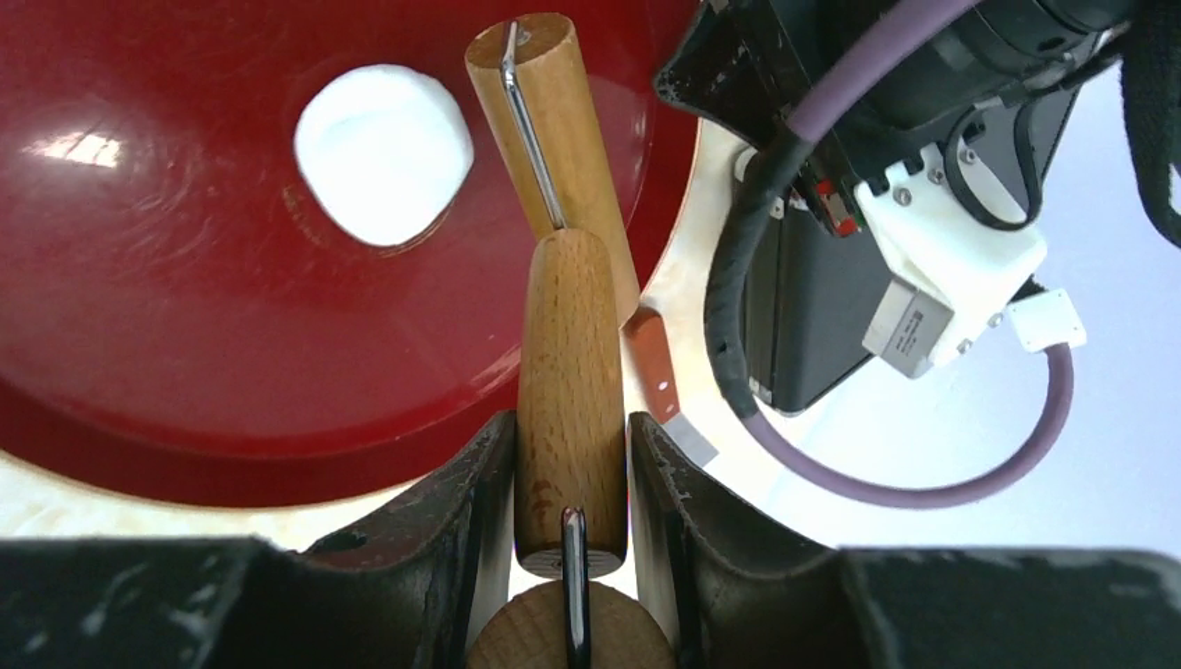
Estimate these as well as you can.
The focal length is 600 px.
Operator: The dough seen at (383, 138): how wide?
Robot: 2.5 inches.
Operator: Please determine how far apart the red plate seen at (256, 363) and the dough seen at (383, 138) are.
Robot: 4.4 inches.
Operator: Work out which of the dough seen at (383, 138) and the wooden roller seen at (571, 456) is closer to the camera.
Robot: The wooden roller.
